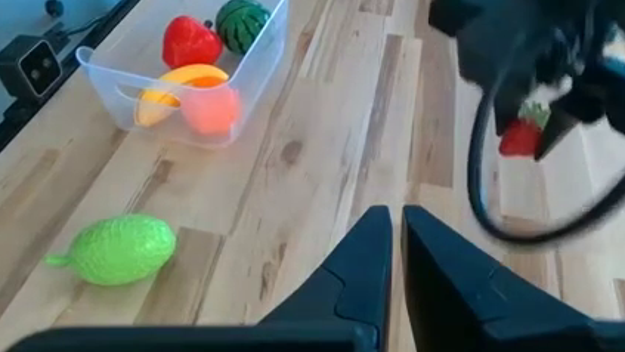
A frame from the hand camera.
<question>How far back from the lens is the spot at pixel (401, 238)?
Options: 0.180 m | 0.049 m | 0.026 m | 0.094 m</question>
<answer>0.094 m</answer>
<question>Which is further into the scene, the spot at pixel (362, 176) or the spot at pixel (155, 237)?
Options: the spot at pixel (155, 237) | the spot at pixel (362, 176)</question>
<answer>the spot at pixel (362, 176)</answer>
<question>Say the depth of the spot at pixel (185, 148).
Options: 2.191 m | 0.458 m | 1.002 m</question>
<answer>0.458 m</answer>
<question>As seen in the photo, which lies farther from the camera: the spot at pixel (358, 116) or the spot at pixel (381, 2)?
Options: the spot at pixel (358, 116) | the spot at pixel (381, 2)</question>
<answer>the spot at pixel (381, 2)</answer>
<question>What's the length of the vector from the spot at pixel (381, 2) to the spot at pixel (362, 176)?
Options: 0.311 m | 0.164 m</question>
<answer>0.311 m</answer>
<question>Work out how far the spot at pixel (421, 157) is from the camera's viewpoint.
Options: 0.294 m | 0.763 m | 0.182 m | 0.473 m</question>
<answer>0.473 m</answer>
